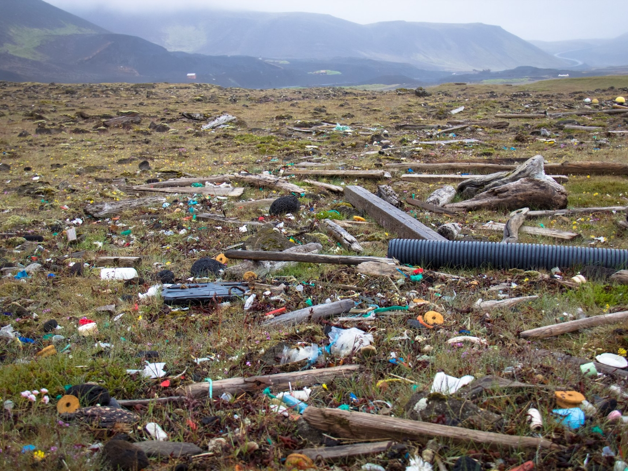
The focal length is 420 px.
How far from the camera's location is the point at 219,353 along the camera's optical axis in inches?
123

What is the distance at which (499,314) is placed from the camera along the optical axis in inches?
136

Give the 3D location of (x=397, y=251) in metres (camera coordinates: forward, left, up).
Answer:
(4.70, -0.93, -0.18)

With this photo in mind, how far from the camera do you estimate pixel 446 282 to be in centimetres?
419

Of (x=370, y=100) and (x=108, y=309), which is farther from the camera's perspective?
(x=370, y=100)

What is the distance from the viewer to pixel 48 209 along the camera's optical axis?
760 cm

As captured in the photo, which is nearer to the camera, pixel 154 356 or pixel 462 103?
pixel 154 356

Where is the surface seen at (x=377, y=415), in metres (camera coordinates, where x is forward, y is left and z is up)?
(2.20, -0.33, -0.93)

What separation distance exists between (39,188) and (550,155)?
1187cm

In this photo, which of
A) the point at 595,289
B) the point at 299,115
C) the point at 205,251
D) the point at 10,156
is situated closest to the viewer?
the point at 595,289

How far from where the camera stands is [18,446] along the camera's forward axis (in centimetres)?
217

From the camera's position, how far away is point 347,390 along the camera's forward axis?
2577 mm

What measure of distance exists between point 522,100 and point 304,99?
13.5 metres

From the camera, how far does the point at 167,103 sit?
25516 mm

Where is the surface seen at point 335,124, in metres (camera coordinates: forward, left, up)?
(18.09, -0.92, 4.75)

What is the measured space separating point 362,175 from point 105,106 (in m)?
20.5

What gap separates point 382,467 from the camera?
78.2 inches

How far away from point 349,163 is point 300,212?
420 centimetres

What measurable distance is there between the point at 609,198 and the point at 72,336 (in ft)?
26.1

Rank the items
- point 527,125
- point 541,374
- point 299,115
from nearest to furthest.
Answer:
point 541,374 < point 527,125 < point 299,115

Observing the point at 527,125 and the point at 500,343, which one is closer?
the point at 500,343

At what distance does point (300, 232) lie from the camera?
5.95 meters

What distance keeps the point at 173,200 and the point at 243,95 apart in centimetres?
2577
